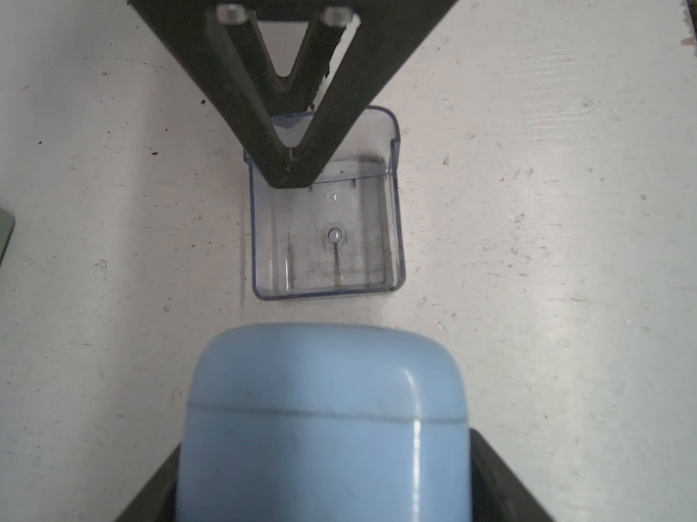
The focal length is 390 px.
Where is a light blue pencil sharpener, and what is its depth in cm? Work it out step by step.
Pixel: (295, 435)
Opposite edges: (184, 433), (469, 433)
Span in the image = 469 - 184 = 285 px
True span: about 5.4 cm
Depth = focal length * true span / span in the image = 390 * 5.4 / 285 = 7.4 cm
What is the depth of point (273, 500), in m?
0.07
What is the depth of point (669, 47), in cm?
15.9
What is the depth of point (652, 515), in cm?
12.1
